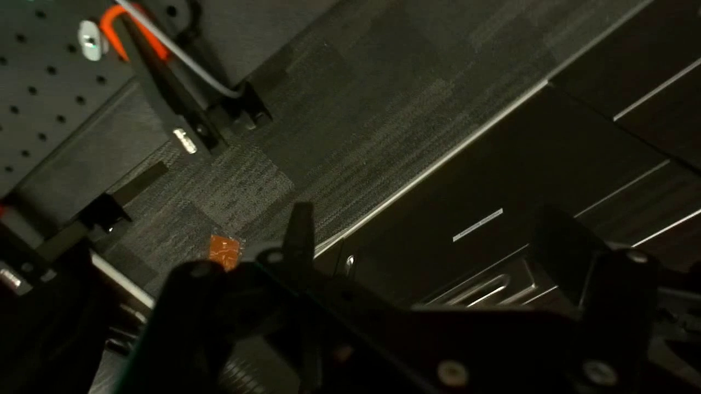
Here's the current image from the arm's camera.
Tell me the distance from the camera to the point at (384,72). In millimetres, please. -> 1092 millimetres
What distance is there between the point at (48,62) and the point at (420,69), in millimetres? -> 939 millimetres
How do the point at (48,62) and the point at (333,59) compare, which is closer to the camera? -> The point at (48,62)
